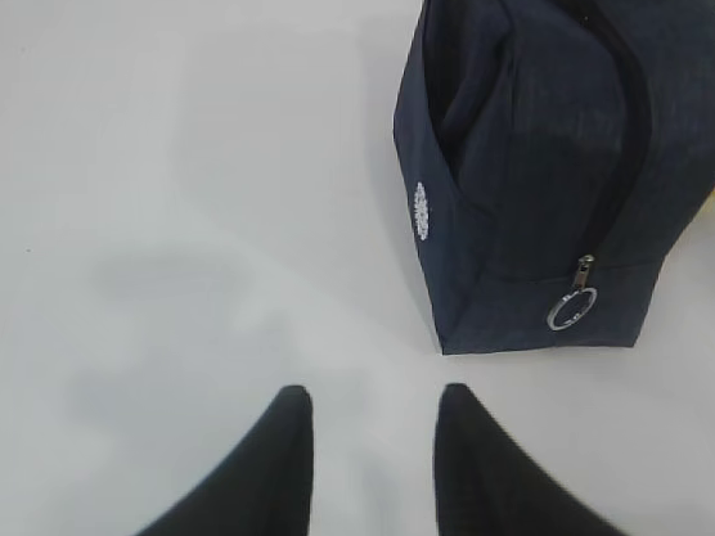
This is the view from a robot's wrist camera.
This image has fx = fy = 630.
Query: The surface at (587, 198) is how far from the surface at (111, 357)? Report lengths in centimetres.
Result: 27.9 cm
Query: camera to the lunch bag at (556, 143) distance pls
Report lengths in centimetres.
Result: 26.6 cm
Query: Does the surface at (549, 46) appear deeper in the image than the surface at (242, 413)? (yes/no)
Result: no
